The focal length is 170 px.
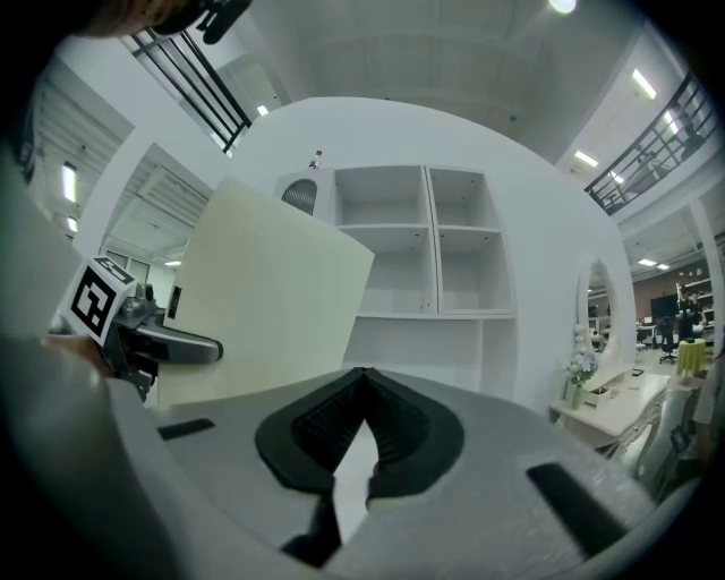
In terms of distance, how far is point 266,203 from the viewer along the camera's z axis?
0.183 meters

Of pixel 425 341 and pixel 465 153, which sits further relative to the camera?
pixel 465 153

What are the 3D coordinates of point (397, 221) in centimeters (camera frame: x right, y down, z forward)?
(17.7, -33.4, 86.0)

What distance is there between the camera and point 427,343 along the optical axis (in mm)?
737

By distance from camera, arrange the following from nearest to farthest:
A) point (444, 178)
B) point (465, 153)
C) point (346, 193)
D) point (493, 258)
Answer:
point (493, 258) → point (444, 178) → point (346, 193) → point (465, 153)

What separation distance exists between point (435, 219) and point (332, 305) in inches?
21.51

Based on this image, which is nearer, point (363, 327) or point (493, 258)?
point (493, 258)

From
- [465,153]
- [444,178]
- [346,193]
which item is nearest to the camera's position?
[444,178]

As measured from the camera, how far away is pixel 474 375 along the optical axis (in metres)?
0.673

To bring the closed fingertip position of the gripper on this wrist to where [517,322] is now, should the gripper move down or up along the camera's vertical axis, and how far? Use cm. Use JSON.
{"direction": "down", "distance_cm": 7.7}

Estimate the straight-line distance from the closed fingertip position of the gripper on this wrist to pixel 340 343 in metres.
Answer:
0.130

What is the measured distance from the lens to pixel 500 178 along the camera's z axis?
870 mm

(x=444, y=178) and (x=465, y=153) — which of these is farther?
(x=465, y=153)

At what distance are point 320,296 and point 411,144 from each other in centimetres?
136.7

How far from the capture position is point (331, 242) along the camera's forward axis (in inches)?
8.84

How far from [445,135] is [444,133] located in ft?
0.117

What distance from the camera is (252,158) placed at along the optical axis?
4.100 ft

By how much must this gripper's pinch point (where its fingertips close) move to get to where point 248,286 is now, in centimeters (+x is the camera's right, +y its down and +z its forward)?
(-12.2, -5.2, 6.6)

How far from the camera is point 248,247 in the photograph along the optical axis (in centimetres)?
17.2

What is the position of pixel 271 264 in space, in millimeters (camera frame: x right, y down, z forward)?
(-107, -24, 185)

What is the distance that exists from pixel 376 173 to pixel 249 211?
71.2 cm

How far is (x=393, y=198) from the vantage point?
0.867 m

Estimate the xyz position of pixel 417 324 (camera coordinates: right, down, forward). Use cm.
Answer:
(25.0, 18.3, 76.1)

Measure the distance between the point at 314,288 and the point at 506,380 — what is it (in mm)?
745

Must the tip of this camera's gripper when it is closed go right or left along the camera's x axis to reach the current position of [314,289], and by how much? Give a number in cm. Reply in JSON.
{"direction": "left", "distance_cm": 5.5}

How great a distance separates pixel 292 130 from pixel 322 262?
1.905 meters

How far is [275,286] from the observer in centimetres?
18.8
